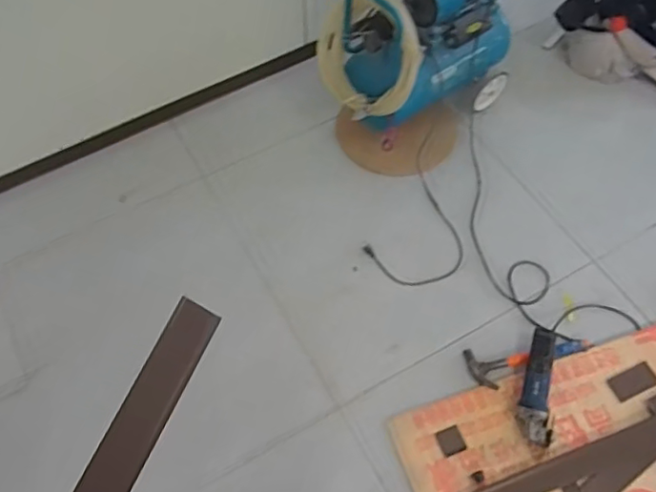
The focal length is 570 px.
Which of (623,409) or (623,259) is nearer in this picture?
(623,409)

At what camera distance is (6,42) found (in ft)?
4.672

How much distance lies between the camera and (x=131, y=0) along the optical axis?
161.1cm

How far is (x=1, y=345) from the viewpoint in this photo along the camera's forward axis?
62.20 inches

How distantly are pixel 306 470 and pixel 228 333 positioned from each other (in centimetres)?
38.3

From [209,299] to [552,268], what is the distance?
37.00 inches

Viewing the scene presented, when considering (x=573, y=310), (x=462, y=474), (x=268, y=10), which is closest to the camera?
(x=462, y=474)

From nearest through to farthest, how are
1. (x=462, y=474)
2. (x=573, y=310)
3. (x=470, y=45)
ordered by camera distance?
(x=462, y=474)
(x=573, y=310)
(x=470, y=45)

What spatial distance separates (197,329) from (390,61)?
1.138 meters

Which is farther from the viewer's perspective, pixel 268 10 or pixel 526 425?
pixel 268 10

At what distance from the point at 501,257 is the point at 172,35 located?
1.213 metres

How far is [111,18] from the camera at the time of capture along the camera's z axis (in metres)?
1.606

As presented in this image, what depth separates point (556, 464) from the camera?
1346 millimetres

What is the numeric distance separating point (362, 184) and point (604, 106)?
0.957 m

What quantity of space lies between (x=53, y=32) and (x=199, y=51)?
496mm

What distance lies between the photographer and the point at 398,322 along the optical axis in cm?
151.0

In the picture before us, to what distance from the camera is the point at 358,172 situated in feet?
5.843

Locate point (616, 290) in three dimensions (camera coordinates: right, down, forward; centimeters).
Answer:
(77.0, 11.9, 156.9)

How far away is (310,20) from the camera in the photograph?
1.925 metres

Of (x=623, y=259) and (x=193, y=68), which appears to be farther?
(x=193, y=68)

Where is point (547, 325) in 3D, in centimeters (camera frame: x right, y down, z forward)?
(56.4, 20.5, 150.0)

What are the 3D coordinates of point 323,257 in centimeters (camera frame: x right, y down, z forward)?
(-1.3, 3.4, 160.3)

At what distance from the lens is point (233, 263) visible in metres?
1.553
